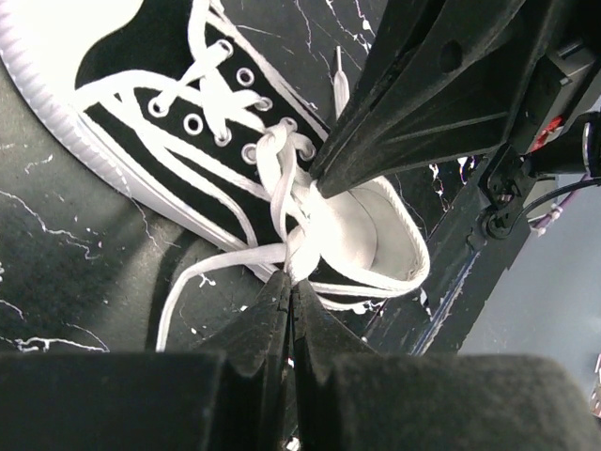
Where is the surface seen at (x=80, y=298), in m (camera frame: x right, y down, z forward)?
(-0.109, 0.036, 0.199)

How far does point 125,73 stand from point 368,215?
0.15m

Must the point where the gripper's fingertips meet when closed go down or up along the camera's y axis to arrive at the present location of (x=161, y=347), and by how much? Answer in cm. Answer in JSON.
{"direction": "down", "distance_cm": 4.8}

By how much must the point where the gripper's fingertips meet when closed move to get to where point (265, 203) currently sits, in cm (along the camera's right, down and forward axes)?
(-1.2, -2.9, 3.6)

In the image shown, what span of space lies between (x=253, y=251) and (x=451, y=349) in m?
0.28

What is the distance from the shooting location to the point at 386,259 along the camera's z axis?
0.814ft

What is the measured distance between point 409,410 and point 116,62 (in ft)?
0.58

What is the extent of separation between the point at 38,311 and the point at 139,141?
0.10 meters

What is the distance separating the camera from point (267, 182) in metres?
0.17

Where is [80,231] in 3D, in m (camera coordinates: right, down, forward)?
(-0.108, 0.003, 0.197)

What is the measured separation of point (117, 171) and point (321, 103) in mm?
151

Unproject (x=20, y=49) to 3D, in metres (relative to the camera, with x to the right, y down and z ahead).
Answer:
(-0.107, -0.067, 0.153)

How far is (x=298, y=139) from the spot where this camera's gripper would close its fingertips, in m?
0.07

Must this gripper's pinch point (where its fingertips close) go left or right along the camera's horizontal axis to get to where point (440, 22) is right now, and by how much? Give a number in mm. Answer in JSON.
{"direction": "right", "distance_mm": 46}

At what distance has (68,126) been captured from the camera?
0.551 ft

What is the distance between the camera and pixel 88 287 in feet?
0.66

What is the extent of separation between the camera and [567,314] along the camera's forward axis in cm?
56.6

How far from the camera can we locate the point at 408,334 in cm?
35.8

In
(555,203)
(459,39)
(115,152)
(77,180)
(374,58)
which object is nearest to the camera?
(459,39)

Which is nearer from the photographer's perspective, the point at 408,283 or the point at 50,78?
the point at 50,78

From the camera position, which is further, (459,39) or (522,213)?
(522,213)

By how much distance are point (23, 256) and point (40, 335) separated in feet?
0.13

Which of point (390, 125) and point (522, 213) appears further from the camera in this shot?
point (522, 213)

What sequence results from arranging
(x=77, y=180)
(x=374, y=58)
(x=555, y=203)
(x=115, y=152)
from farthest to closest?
(x=555, y=203) → (x=77, y=180) → (x=115, y=152) → (x=374, y=58)

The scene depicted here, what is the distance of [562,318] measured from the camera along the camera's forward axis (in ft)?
1.83

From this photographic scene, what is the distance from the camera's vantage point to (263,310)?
10.1cm

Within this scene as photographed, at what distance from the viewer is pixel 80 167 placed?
19.5 cm
